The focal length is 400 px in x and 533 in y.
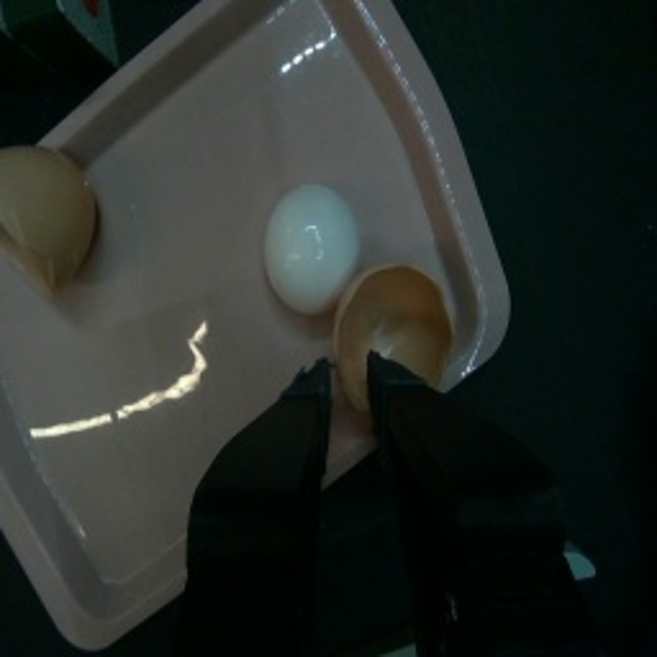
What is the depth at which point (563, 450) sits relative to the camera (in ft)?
0.532

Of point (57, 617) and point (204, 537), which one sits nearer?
point (204, 537)

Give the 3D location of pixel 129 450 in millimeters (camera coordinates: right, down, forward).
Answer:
(-85, 39, 173)

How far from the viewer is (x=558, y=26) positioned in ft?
0.540

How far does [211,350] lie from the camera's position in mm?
170

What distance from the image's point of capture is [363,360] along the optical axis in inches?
5.89

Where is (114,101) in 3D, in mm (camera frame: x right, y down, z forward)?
(-88, -71, 165)

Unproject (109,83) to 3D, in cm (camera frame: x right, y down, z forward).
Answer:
(-9.0, -7.7, 16.5)

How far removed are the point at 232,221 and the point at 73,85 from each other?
87 mm

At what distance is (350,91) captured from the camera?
6.60 inches

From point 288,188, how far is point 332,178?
1.9 cm

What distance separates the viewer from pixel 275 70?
6.69 inches

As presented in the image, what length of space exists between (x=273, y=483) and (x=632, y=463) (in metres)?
0.158

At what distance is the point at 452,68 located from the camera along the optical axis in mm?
167

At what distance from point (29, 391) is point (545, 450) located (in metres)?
0.221

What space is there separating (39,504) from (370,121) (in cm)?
18.9

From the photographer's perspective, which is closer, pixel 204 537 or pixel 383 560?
pixel 204 537

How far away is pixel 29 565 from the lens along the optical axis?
0.171 m

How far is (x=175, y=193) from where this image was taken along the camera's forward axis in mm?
172

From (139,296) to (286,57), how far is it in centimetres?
9.9

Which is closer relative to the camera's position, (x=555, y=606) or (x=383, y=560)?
(x=555, y=606)
